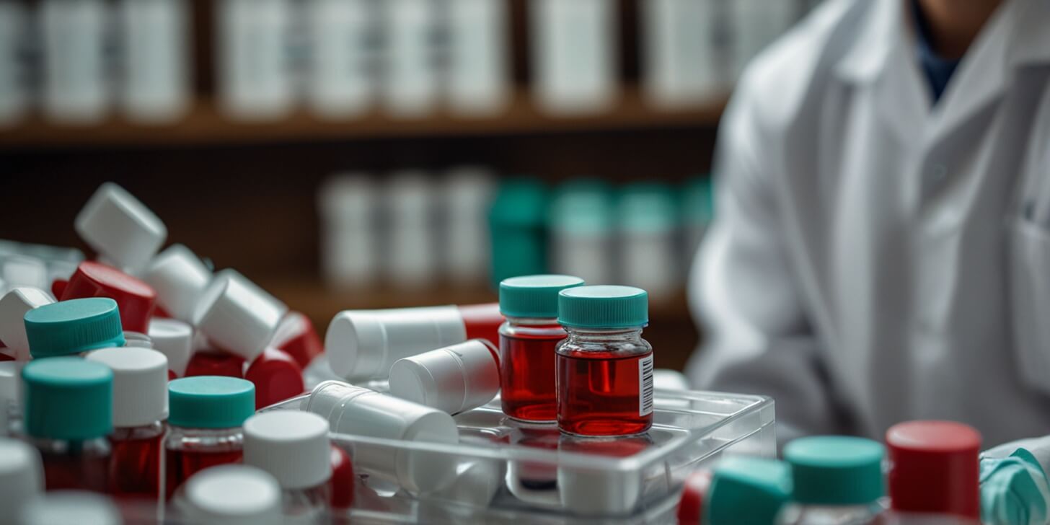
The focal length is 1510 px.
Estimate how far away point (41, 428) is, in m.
0.401
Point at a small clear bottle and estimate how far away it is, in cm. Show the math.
Location: (137, 419)
Endpoints: (135, 347), (138, 497)
Apparent span = √((138 − 135)² + (497 − 347)²) = 150 px
Actual span ≈ 4.2 cm
Depth = focal length × actual span / apparent span = 1510 × 4.2 / 150 = 42.3 cm
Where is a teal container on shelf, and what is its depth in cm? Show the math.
Location: (518, 229)
Endpoints: (513, 276), (523, 177)
Apparent span = √((523 − 513)² + (276 − 177)²) = 100 px
Actual span ≈ 9.2 cm
Depth = focal length × actual span / apparent span = 1510 × 9.2 / 100 = 138.9 cm
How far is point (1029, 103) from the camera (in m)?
0.819
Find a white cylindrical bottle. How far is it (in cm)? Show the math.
Location: (389, 428)
Endpoints: (313, 389), (455, 474)
Apparent span = √((455 − 313)² + (474 − 389)²) = 165 px
Actual span ≈ 4.8 cm
Depth = focal length × actual span / apparent span = 1510 × 4.8 / 165 = 43.9 cm
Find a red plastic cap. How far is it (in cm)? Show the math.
Location: (934, 469)
Endpoints: (896, 425), (978, 518)
Apparent span = √((978 − 896)² + (518 − 425)²) = 124 px
Actual span ≈ 3.3 cm
Depth = focal length × actual span / apparent span = 1510 × 3.3 / 124 = 40.2 cm
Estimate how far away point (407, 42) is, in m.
1.352
